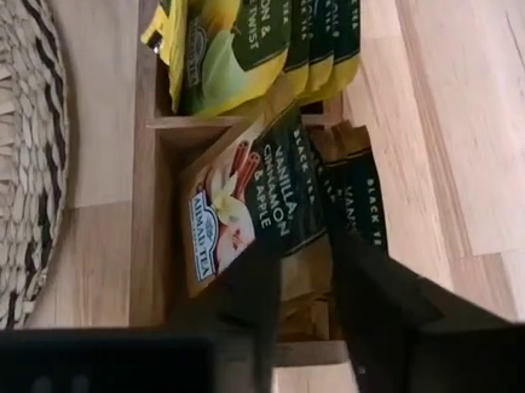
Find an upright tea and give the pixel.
(255, 194)
